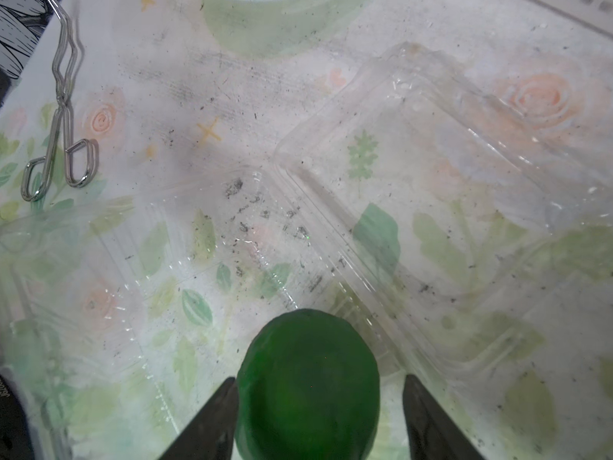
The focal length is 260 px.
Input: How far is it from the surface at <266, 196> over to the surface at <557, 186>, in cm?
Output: ~18.9 centimetres
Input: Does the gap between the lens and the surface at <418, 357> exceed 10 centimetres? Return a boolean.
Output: true
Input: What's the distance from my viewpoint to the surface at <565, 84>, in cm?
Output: ~15.4 centimetres
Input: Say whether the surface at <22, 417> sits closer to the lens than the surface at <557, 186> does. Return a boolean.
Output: false
